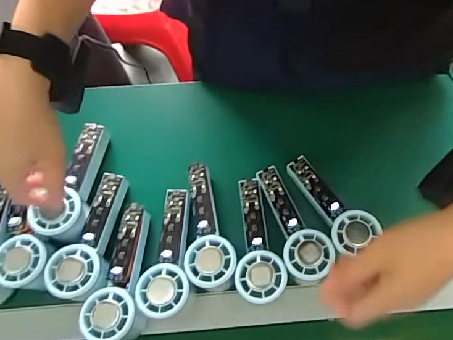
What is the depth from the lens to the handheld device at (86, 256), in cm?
45.7
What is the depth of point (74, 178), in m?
0.455
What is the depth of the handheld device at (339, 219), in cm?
47.3
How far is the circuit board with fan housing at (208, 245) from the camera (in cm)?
45.4
